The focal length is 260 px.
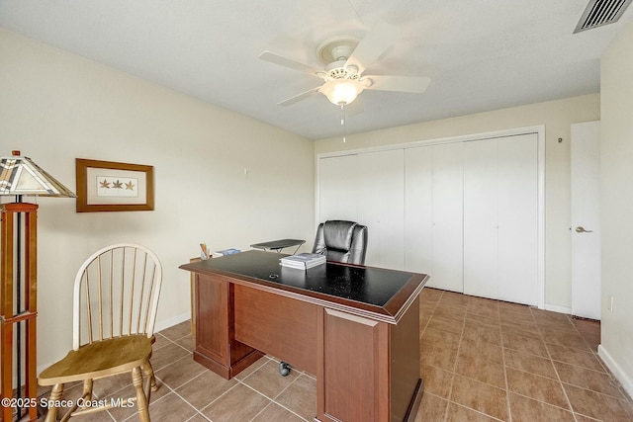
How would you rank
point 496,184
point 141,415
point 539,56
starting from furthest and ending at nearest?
point 496,184
point 539,56
point 141,415

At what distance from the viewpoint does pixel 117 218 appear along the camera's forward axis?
2.19 meters

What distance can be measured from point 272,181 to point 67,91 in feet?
7.42

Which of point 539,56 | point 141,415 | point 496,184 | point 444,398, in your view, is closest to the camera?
point 141,415

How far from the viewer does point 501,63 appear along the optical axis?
6.91 ft

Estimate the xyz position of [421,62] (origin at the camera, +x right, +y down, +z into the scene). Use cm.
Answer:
(85, -120, 207)

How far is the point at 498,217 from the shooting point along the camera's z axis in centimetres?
317

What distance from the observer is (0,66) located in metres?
1.65

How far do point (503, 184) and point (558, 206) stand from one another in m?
0.56

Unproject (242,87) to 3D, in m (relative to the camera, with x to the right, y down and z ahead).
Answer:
(-0.72, -1.21, 2.51)

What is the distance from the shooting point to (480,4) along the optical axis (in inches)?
57.7

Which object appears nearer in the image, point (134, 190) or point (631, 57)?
point (631, 57)

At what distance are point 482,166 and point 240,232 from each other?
3181mm

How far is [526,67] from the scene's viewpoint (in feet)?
7.12

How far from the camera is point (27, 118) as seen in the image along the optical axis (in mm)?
1742

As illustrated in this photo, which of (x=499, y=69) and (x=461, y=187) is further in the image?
(x=461, y=187)

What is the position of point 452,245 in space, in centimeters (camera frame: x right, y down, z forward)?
(184, 47, 348)

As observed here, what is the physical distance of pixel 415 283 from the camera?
147 centimetres

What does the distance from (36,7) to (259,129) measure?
2.22m

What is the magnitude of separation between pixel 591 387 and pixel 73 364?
3039mm

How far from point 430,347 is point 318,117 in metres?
2.85

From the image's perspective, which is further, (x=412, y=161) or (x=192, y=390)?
(x=412, y=161)

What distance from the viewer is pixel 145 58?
6.59 feet
